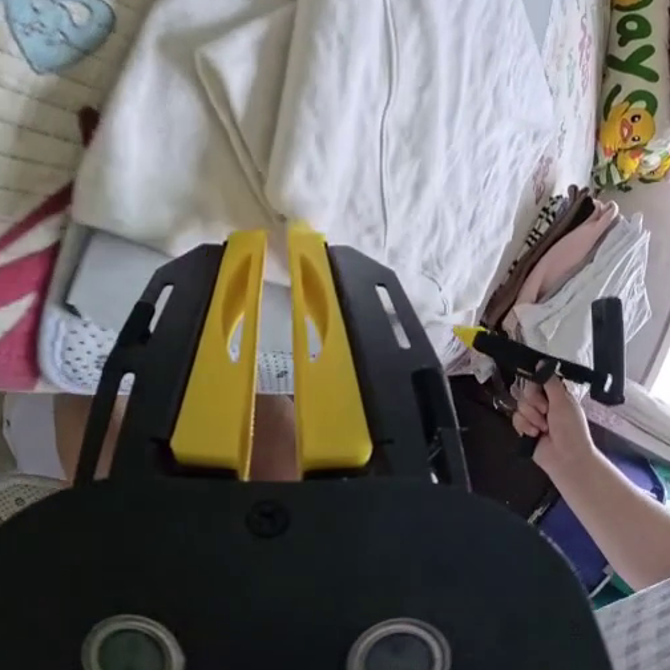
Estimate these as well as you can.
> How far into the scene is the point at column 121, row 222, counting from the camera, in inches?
About 5.6 inches
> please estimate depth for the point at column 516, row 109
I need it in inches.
About 14.2 inches
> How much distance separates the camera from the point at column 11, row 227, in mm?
About 125 millimetres
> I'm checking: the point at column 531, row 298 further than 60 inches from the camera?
Nope
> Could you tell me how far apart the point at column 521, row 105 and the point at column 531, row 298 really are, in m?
About 0.444 metres
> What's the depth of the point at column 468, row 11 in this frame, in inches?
About 8.9 inches
